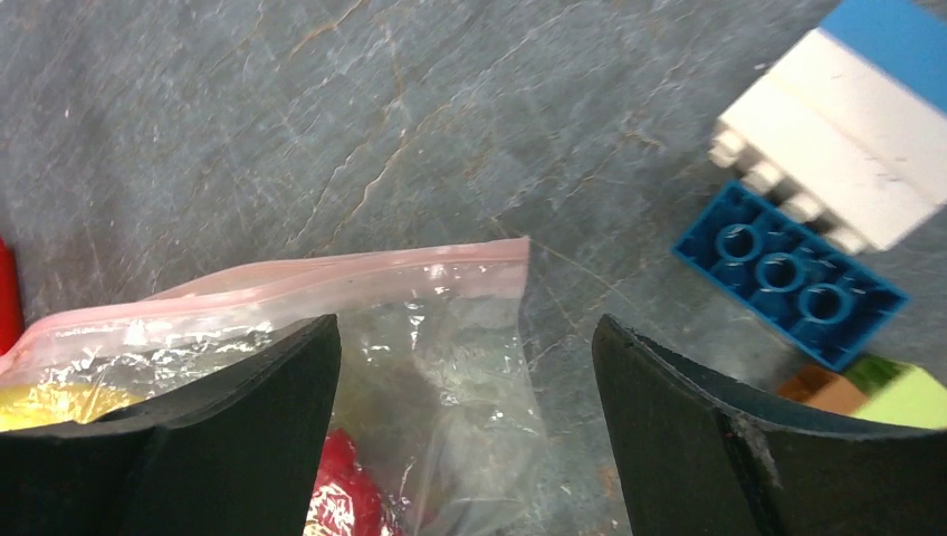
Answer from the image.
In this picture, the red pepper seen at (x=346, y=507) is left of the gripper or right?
left
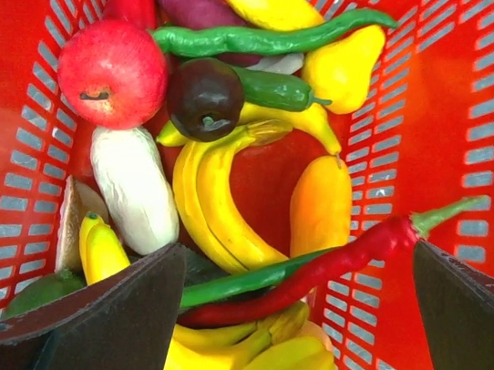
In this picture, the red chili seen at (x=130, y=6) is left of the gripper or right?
left
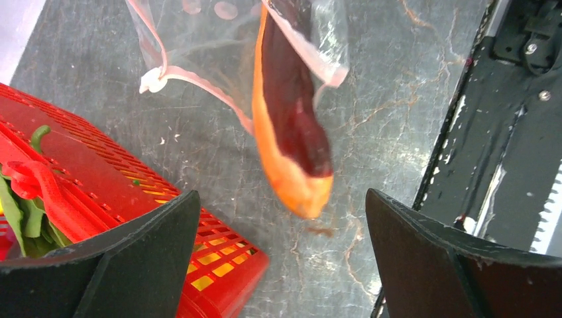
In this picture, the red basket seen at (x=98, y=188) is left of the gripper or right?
left
